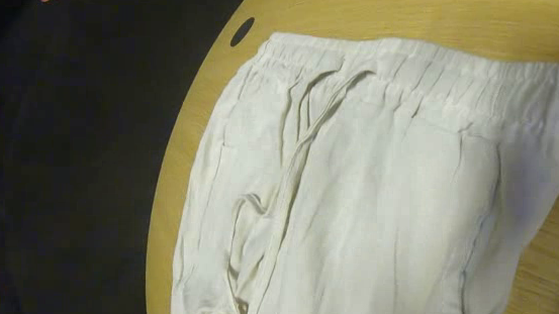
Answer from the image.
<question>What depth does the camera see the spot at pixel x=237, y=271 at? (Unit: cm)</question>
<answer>about 24.2cm</answer>
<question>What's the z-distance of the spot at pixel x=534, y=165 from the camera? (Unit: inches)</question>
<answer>about 3.7in</answer>
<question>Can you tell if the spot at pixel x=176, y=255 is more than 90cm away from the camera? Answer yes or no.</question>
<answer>no</answer>
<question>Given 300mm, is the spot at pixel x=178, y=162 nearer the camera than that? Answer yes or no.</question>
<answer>no</answer>
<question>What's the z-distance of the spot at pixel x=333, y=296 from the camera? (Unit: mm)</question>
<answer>about 156mm</answer>
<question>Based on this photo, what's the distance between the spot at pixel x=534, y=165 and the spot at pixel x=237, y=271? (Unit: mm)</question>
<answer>about 220mm</answer>
